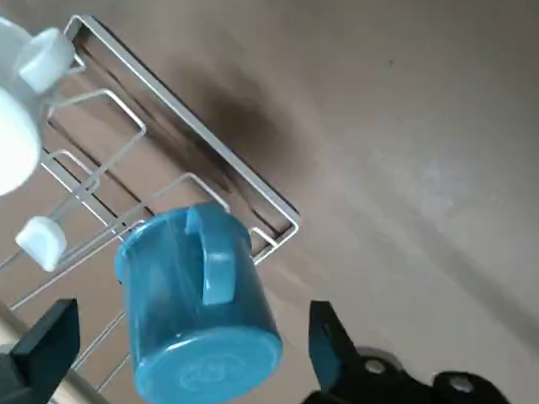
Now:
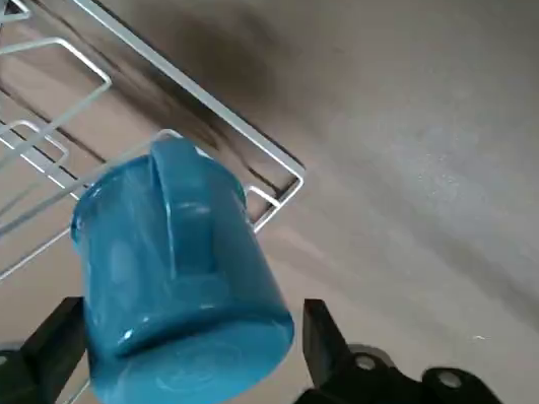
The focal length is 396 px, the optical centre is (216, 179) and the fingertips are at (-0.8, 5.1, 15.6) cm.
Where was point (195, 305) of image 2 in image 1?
[215, 326]
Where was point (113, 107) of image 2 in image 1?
[144, 148]
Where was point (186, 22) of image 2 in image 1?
[213, 88]
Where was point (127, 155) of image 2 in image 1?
[158, 196]
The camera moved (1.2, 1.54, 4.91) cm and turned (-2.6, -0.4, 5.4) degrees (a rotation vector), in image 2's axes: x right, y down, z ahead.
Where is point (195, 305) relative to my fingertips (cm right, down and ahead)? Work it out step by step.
Match in image 1: (215, 326)
Lens distortion: small
Corrected for the turn = (215, 326) rotated by (2.6, 0.4, -5.4) degrees = (231, 305)
Parallax in x = 231 − 195 = 36 px
Pixels from centre = 231 − 216 = 15 px
Depth = (focal length × move right − pixels from centre × move ahead) ÷ parallax = (396 × 1.2 − 15 × 4.91) ÷ 36 = (475.2 − 73.65) ÷ 36 = 401.55 ÷ 36 = 11.2 cm
Right of the camera = (x − centre x) × depth ÷ focal length = (195 − 216) × 11.2 ÷ 396 = -0.6 cm
Down from the camera = (y − centre y) × depth ÷ focal length = (305 − 179) × 11.2 ÷ 396 = 3.6 cm
From the fingertips = (right, down, depth) − fingertips = (-0.6, 3.6, 11.2) − (-0.8, 5.1, 15.6) = (0.2, -1.5, -4.4) cm
Between the fingers? no
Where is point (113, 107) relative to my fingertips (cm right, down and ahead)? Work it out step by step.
Match in image 1: (144, 148)
Lens distortion: small
Corrected for the turn = (144, 148) rotated by (2.6, 0.4, -5.4) degrees = (143, 137)
Parallax in x = 143 − 113 = 30 px
Pixels from centre = 143 − 216 = -73 px
Depth = (focal length × move right − pixels from centre × move ahead) ÷ parallax = (396 × 1.2 − (-73) × 4.91) ÷ 30 = (475.2 − (-358.43)) ÷ 30 = 833.63 ÷ 30 = 27.8 cm
Right of the camera = (x − centre x) × depth ÷ focal length = (113 − 216) × 27.8 ÷ 396 = -7.2 cm
Down from the camera = (y − centre y) × depth ÷ focal length = (107 − 179) × 27.8 ÷ 396 = -5.1 cm
From the fingertips = (right, down, depth) − fingertips = (-7.2, -5.1, 27.8) − (-0.8, 5.1, 15.6) = (-6.4, -10.2, 12.2) cm
Between the fingers? no
